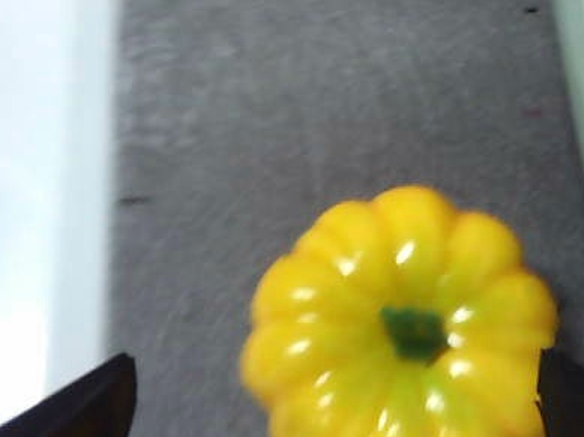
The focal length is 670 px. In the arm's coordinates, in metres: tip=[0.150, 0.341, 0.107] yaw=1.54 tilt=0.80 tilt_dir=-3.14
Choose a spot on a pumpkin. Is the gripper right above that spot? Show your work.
Pumpkin: at (400, 341)
Going straight down, the gripper lands at: (343, 402)
Offset right in the image ≈ 0.013 m
Offset up in the image ≈ 0.013 m
Image right, in the arm's axes = (cos(yaw), sin(yaw)) = (cos(1.54), sin(1.54)) = (0.031, 1.000)
Image up, in the arm's axes = (-sin(yaw), cos(yaw)) = (-1.000, 0.031)
Move = offset right × image right + offset up × image up = 0.013 × (0.031, 1.000) + 0.013 × (-1.000, 0.031) = (-0.013, 0.013) m
Target = tip + move = (0.150, 0.341) + (-0.013, 0.013) = (0.137, 0.354) m
Distance to move = √((-0.013)² + 0.013²) = 0.018 m
Lined up (within 0.02 m)? 0.018 < 0.02, so yes
